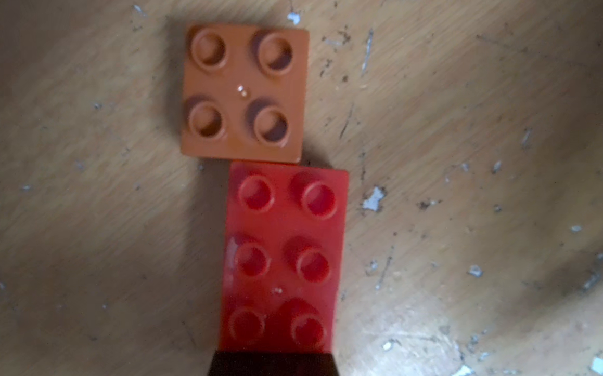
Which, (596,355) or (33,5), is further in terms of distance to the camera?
(596,355)

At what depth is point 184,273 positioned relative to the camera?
0.101 metres

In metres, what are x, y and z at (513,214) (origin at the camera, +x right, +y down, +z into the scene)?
(0.062, 0.008, 0.111)

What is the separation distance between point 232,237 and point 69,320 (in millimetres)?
60

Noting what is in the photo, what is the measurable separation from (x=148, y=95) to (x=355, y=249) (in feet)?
0.240

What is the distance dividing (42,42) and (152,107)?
0.035 m

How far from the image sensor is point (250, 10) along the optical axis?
99 millimetres

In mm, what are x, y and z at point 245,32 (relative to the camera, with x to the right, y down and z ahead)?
(-13, -34, 83)

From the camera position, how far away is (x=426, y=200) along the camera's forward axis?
0.353ft

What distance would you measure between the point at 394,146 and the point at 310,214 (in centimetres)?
3.5

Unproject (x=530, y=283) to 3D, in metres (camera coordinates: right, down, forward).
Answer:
(0.069, 0.027, 0.113)

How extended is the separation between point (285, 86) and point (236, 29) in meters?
0.017

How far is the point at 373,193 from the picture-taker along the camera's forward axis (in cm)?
10.6

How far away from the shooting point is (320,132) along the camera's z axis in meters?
0.103

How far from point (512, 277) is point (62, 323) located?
0.450ft

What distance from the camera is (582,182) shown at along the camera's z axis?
0.368 feet

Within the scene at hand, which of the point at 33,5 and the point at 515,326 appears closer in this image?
the point at 33,5

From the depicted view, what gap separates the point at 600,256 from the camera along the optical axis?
11.4 centimetres

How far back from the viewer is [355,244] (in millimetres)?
106

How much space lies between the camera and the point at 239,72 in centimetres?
8.3
